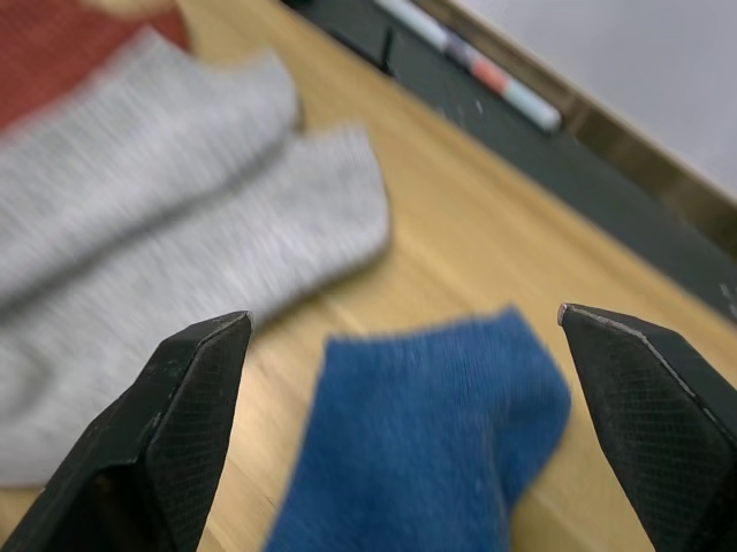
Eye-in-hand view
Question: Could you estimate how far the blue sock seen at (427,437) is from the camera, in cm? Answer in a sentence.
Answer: The distance between the lens and the blue sock seen at (427,437) is 15.3 cm.

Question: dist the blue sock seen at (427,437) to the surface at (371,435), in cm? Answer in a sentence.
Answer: The distance separating the blue sock seen at (427,437) and the surface at (371,435) is roughly 1.9 cm.

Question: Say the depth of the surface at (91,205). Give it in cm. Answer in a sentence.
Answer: The photo places the surface at (91,205) at a depth of 18.5 cm.

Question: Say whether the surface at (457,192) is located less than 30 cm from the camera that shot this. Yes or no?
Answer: Yes

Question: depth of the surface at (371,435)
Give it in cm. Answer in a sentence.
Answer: Relative to the camera, the surface at (371,435) sits at a depth of 15.0 cm.

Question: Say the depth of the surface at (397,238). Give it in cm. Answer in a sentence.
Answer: The surface at (397,238) has a depth from the camera of 19.3 cm.

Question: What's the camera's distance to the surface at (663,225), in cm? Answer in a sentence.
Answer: Along the camera's viewing axis, the surface at (663,225) is 89.4 cm out.

